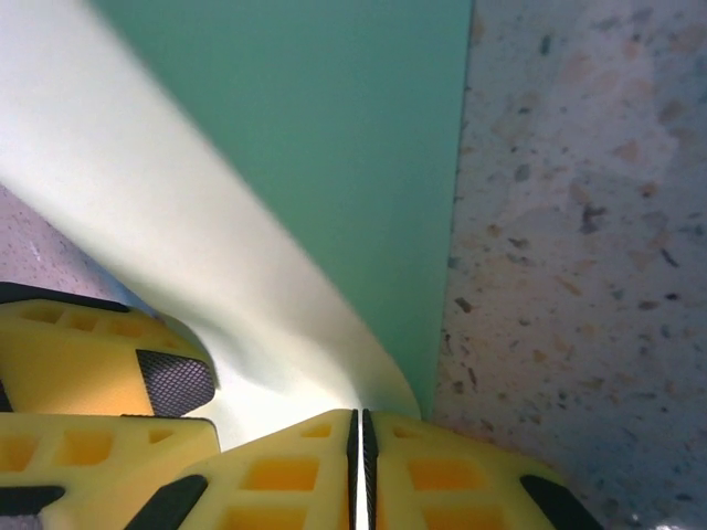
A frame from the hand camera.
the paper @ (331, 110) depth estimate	7.0 cm.
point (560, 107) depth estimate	5.0 cm.
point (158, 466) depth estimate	9.1 cm.
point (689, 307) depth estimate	5.0 cm.
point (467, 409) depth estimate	7.7 cm.
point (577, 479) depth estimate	6.8 cm.
